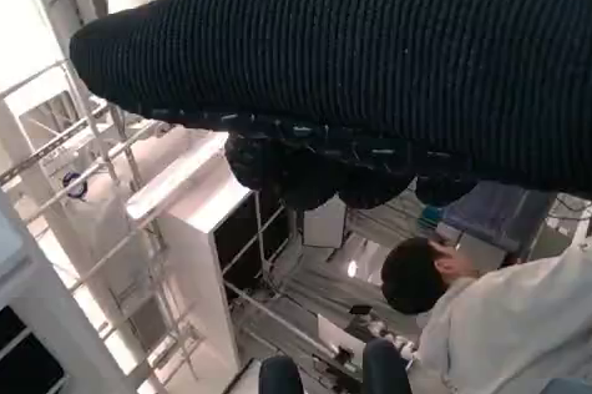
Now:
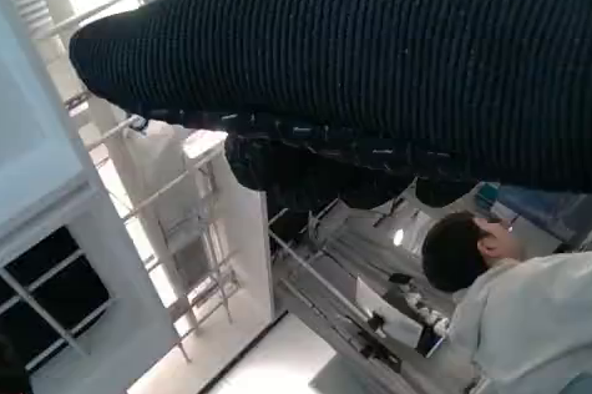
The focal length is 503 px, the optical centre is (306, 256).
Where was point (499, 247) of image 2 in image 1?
[455, 265]
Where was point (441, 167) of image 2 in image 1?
on the gripper
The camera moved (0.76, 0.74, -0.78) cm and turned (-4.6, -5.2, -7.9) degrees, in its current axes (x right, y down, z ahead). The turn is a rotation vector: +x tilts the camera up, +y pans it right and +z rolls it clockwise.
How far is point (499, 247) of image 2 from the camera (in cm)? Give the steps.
In image 1: (455, 265)
Lens distortion: small
Without the rotation = (455, 265) rotated by (4.6, 5.2, 7.9) degrees = (506, 249)
Shift in x = 506 - 499 = 7 px, too small to triangulate
Depth by eye ≈ 123.4 cm
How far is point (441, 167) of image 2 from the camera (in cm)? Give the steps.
In image 1: it moves with the camera, so can't triangulate
Depth by eye ≈ 7.2 cm
